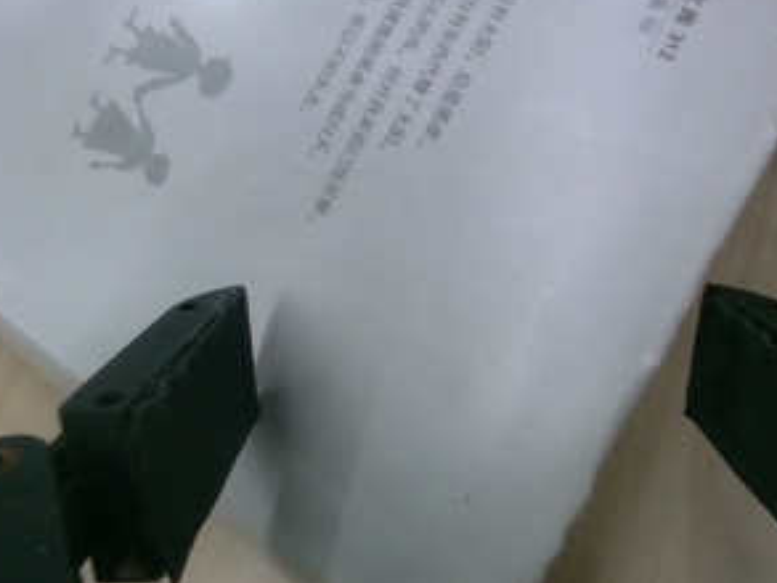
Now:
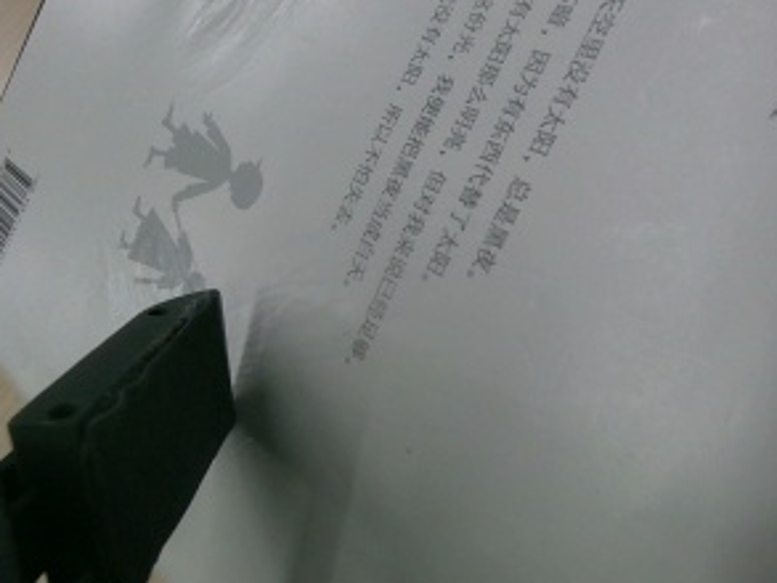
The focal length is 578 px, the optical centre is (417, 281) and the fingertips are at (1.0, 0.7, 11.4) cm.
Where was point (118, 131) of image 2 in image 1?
[70, 32]
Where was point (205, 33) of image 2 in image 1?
out of view
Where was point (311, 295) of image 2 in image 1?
[279, 166]
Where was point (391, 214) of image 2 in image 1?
[355, 98]
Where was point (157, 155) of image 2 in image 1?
[118, 53]
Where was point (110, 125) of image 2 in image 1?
[60, 27]
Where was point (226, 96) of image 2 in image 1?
[193, 3]
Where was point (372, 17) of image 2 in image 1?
out of view
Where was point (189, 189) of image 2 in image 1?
[153, 82]
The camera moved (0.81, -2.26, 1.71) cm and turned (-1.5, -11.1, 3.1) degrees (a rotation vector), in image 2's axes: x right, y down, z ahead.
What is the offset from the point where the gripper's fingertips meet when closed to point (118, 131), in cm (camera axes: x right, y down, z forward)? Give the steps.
In image 1: (70, 32)
Lens distortion: small
With the camera's turn undone = (70, 32) rotated by (1.5, 11.1, -3.1) degrees = (193, 52)
Parallax in y = 52 − 131 = -79 px
Pixels from centre = 52 − 281 = -229 px
Depth = (focal length × move down − pixels from centre × move ahead) / parallax = (578 × (-2.26) − (-229) × 1.71) / (-79) = (-1306.28 − (-391.59)) / (-79) = -914.69 / (-79) = 11.6 cm
Right of the camera = (x − centre x) × depth / focal length = (118 − 417) × 11.6 / 578 = -6.0 cm
Down from the camera = (y − centre y) × depth / focal length = (131 − 281) × 11.6 / 578 = -3.0 cm
From the fingertips = (right, down, depth) − fingertips = (-6.0, -3.0, 11.6) − (1.0, 0.7, 11.4) = (-7.0, -3.7, 0.2) cm
Between the fingers? no
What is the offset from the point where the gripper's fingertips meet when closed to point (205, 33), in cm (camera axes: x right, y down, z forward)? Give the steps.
In image 1: out of view, so can't triangulate
Estimated depth ≈ 10.7 cm
Right of the camera = (x − centre x) × depth / focal length = (205 − 417) × 10.7 / 578 = -3.9 cm
Down from the camera = (y − centre y) × depth / focal length = (33 − 281) × 10.7 / 578 = -4.6 cm
From the fingertips = (right, down, depth) − fingertips = (-3.9, -4.6, 10.7) − (1.0, 0.7, 11.4) = (-4.9, -5.3, -0.7) cm
Between the fingers? no
